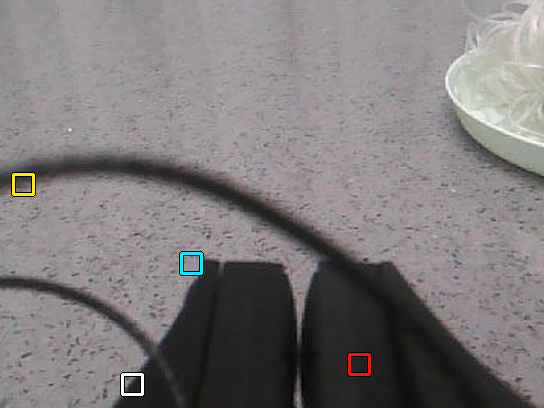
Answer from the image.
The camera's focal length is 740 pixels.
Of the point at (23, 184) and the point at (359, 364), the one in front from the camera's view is the point at (359, 364).
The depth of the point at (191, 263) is 11.1 inches.
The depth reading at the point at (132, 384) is 3.3 inches.
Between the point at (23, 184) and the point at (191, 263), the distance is 4.5 inches.
